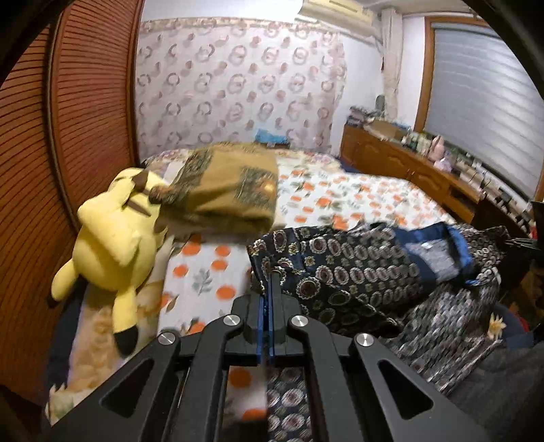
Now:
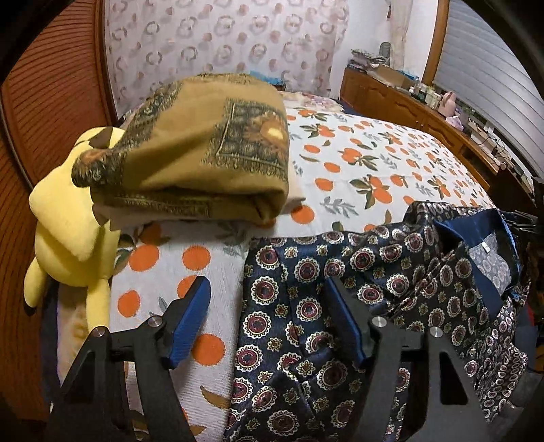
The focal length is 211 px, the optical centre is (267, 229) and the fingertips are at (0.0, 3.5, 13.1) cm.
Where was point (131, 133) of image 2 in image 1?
[186, 180]
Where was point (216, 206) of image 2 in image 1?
[235, 224]
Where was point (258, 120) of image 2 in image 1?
[260, 180]
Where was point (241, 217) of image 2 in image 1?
[248, 231]
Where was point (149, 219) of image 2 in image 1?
[195, 229]
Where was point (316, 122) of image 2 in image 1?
[302, 180]
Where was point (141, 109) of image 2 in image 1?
[188, 166]
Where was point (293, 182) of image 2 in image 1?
[279, 216]
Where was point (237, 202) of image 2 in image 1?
[247, 223]
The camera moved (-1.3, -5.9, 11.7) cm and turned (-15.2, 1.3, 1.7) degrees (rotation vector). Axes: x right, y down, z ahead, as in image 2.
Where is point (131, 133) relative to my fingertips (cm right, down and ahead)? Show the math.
Match in image 1: (186, 180)
Lens distortion: too large to triangulate
Depth ≈ 14.0 cm
Right of the camera ≈ -11.7 cm
Down from the camera ≈ -8.3 cm
From the fingertips = (right, down, depth) - fingertips = (-11.7, -8.3, 14.0) - (0.0, 3.5, 13.1) = (-11.7, -11.8, 0.9) cm
Would closing now pinch that exact spot? no
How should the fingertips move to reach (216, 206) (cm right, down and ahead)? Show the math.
Match in image 1: (235, 224)
Lens distortion: small
Corrected for the turn = (235, 224) rotated by (15.2, -1.3, -1.7) degrees = (228, 167)
Shift in y = 167 - 206 = -39 px
Pixels from centre = 167 - 229 = -62 px
Depth = (focal length × move down - pixels from centre × move ahead) / shift = (211 × (-5.9) - (-62) × 11.7) / (-39) = (-1244.9 - (-725.4)) / (-39) = -519.5 / (-39) = 13.3 cm
Right of the camera = (x - centre x) × depth / focal length = (216 - 267) × 13.3 / 211 = -3.2 cm
Down from the camera = (y - centre y) × depth / focal length = (206 - 229) × 13.3 / 211 = -1.4 cm
From the fingertips = (right, down, depth) - fingertips = (-3.2, -1.4, 13.3) - (0.0, 3.5, 13.1) = (-3.2, -4.9, 0.2) cm
Would closing now pinch that exact spot? no
